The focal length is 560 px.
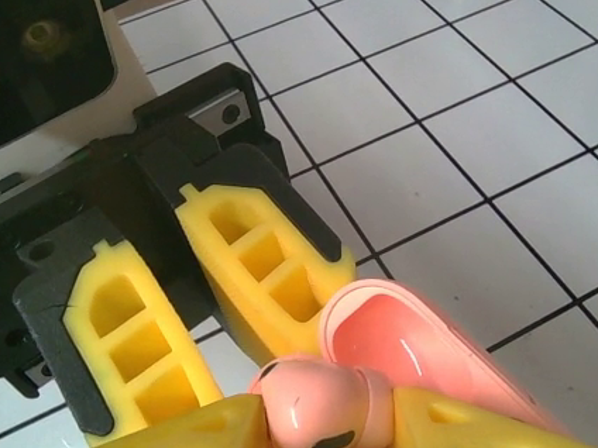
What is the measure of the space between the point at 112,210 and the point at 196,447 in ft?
0.277

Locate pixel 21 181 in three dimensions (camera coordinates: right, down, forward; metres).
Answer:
(-0.070, -0.011, 0.142)

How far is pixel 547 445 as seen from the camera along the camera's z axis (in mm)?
68

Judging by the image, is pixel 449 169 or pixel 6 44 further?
pixel 449 169

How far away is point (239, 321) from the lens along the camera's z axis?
13.4 centimetres

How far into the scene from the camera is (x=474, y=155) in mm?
453

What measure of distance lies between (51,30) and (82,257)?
0.152ft

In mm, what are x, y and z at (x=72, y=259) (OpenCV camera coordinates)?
(-48, 8, 120)

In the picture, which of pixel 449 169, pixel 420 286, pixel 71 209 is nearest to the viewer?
pixel 71 209

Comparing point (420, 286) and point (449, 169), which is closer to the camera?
point (420, 286)

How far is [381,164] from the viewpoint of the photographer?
0.459m

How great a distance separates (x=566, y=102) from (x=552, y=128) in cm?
3.7

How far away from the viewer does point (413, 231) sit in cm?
41.8

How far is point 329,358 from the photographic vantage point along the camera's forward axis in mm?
98

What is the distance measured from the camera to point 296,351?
4.38 inches

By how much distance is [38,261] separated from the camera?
12.2cm

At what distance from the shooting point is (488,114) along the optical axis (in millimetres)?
477

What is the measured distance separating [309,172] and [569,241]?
0.676 feet

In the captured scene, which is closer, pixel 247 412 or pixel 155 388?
pixel 247 412

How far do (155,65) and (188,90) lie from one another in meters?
0.446

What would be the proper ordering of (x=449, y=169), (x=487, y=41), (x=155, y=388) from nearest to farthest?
(x=155, y=388) → (x=449, y=169) → (x=487, y=41)

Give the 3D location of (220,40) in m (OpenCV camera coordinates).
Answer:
(-0.082, -0.193, 0.581)

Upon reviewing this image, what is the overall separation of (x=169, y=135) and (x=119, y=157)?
1.4cm
